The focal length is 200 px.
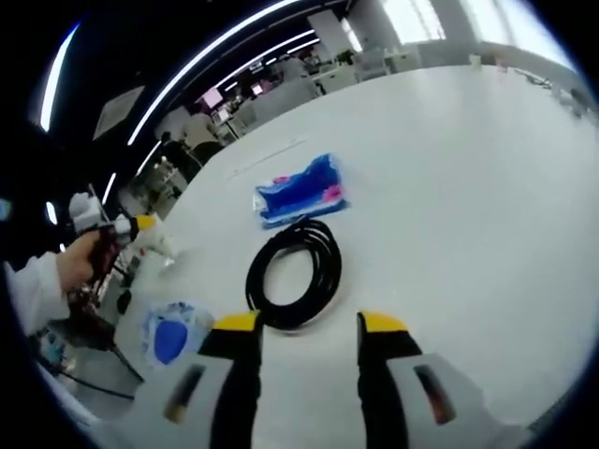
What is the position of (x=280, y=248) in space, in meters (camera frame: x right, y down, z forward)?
(-0.032, 0.024, 0.222)

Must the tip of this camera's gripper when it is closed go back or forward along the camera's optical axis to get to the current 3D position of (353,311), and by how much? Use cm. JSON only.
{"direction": "forward", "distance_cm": 2.0}

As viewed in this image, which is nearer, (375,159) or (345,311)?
(345,311)

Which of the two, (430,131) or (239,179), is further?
(239,179)

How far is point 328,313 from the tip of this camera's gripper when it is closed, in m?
0.034

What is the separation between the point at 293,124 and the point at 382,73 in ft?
8.610

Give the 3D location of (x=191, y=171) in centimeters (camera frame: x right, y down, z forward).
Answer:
(-218.3, -104.7, 310.3)

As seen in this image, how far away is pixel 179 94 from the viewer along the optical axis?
3.411 meters

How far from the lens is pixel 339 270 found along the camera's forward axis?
164mm

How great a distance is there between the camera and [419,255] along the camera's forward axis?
0.487 ft

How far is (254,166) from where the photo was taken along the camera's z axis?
51.1cm

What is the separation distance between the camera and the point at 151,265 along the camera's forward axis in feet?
1.562

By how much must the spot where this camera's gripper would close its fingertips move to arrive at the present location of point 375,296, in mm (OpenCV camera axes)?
(44, 1, 18)

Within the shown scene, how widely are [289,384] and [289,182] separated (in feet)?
0.805

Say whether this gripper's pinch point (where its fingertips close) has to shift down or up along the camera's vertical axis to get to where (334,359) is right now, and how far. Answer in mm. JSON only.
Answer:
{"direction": "down", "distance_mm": 47}

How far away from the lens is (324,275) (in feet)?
0.560

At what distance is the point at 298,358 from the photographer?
138mm

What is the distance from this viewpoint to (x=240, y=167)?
22.64 inches

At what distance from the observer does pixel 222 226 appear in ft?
1.175

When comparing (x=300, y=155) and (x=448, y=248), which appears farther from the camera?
(x=300, y=155)

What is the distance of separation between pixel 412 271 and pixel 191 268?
14.01 inches

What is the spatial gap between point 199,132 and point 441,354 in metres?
2.919

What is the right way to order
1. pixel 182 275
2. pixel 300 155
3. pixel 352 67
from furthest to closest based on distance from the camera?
pixel 352 67
pixel 300 155
pixel 182 275

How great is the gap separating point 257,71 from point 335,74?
1.256 metres

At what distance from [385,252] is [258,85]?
11.346 feet

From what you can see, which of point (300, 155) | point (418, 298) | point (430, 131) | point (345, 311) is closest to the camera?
point (418, 298)

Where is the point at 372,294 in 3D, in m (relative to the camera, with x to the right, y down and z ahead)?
(0.053, 0.055, 0.149)
